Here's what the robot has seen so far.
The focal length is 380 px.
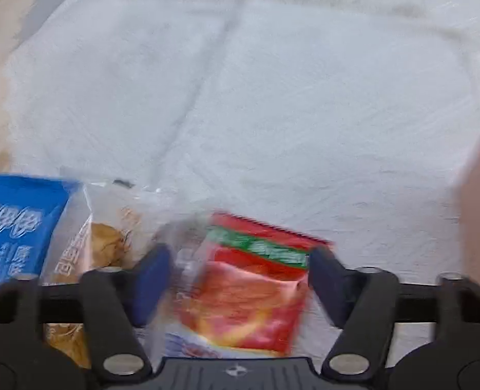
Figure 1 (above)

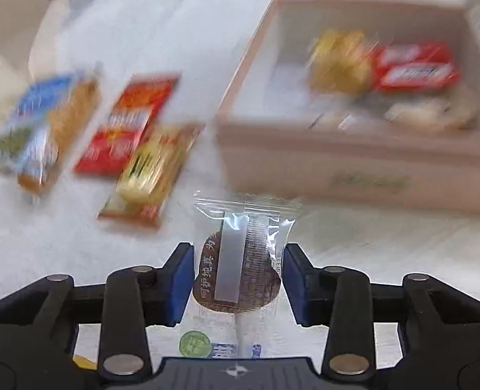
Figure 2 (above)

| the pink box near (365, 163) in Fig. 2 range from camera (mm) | 225 |
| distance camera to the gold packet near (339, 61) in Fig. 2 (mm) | 304 |
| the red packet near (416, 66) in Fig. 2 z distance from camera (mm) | 294 |
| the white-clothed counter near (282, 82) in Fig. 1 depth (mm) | 272 |
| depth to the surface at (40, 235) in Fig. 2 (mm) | 294 |
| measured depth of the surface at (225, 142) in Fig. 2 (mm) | 247 |
